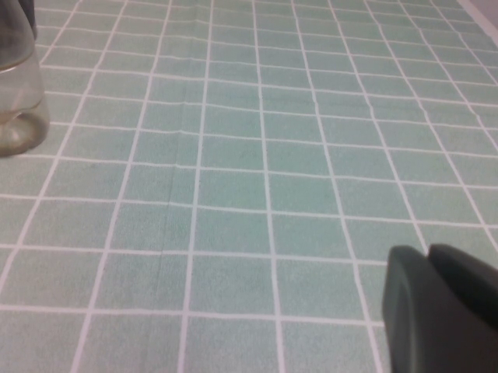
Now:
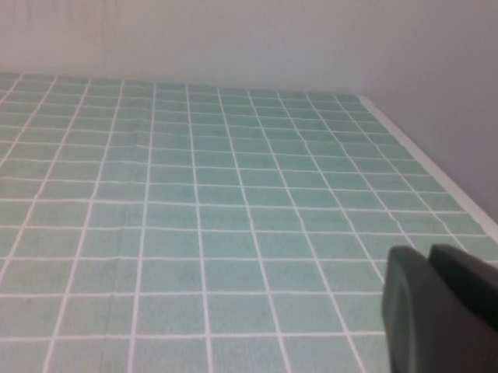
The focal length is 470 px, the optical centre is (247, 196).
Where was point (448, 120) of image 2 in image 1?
out of view
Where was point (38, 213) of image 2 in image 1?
[99, 83]
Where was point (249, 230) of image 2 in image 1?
[314, 114]
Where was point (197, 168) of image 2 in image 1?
[260, 48]
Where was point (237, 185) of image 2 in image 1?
[303, 68]
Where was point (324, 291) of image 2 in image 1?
[393, 179]
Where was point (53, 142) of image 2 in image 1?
[111, 13]
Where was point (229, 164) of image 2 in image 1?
[295, 45]
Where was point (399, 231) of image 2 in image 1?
[478, 124]
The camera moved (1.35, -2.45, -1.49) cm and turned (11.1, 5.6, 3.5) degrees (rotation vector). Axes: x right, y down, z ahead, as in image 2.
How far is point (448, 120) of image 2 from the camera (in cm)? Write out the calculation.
Same point in image 1: out of view, so can't triangulate
Estimated depth ~ 81.9 cm
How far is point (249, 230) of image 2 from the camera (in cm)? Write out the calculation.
Same point in image 1: (314, 114)
Lens distortion: small
Corrected for the turn = (314, 114) rotated by (-11.1, -5.6, -3.5) degrees = (265, 204)
Parallax in y = 204 - 230 = -26 px
Pixels from centre = 204 - 196 = 8 px
Depth = (focal length * move down - pixels from centre * move ahead) / parallax = (470 * (-2.45) - 8 * (-1.49)) / (-26) = (-1151.5 - (-11.92)) / (-26) = -1139.58 / (-26) = 43.8 cm
